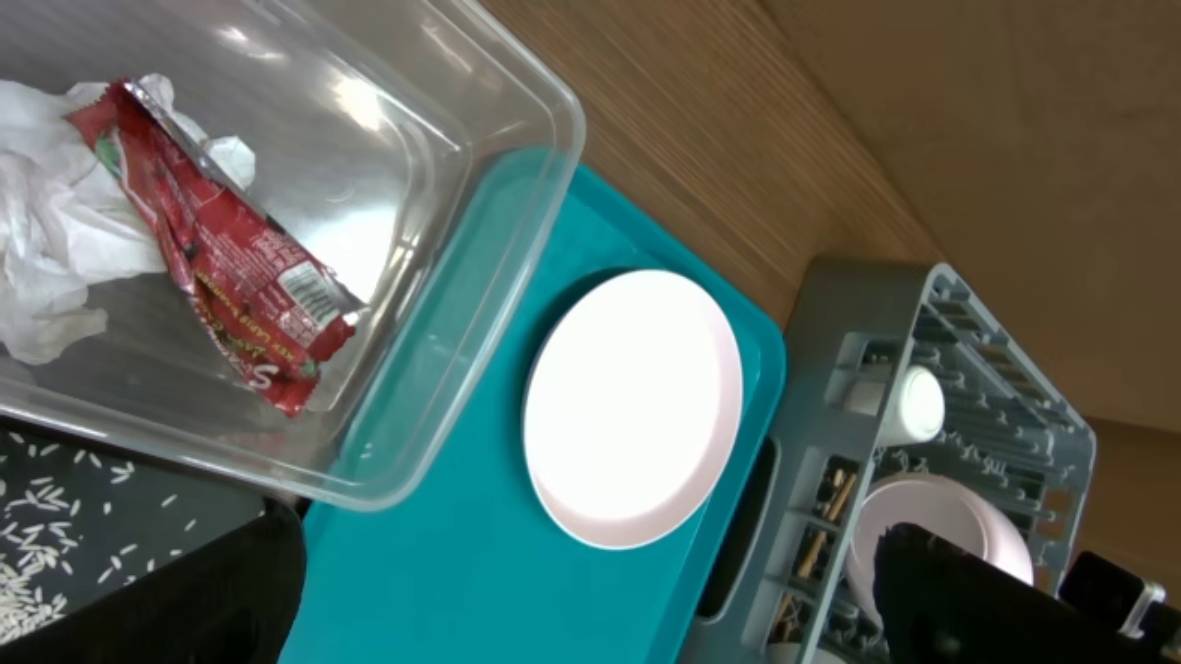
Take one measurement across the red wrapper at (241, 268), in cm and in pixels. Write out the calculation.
Real size ≈ 12.9 cm
Edges: (104, 96), (318, 364)
Size in pixels = √((318 - 104)² + (364 - 96)²) = 343 px
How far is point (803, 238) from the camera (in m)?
0.52
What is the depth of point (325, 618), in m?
0.31
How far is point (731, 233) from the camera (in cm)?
46.4
